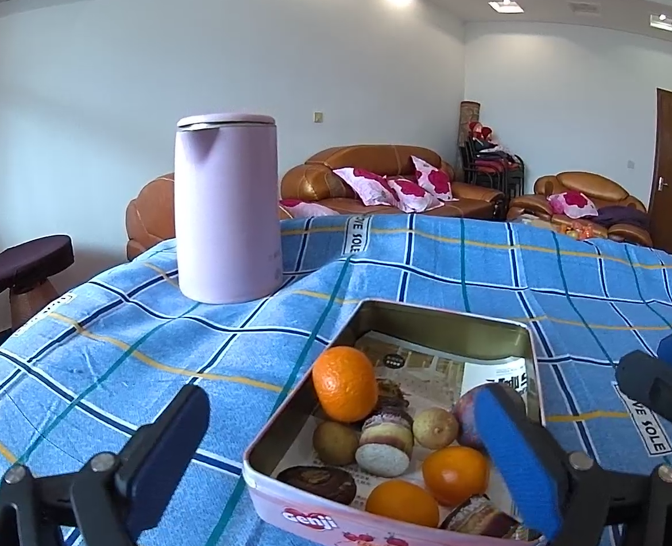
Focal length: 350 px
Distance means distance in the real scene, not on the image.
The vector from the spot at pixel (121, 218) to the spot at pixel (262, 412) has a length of 7 feet.
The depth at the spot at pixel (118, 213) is 6 feet.
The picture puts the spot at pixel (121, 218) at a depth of 6 feet.
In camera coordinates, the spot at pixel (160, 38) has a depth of 5 feet.
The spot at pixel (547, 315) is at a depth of 1 foot.
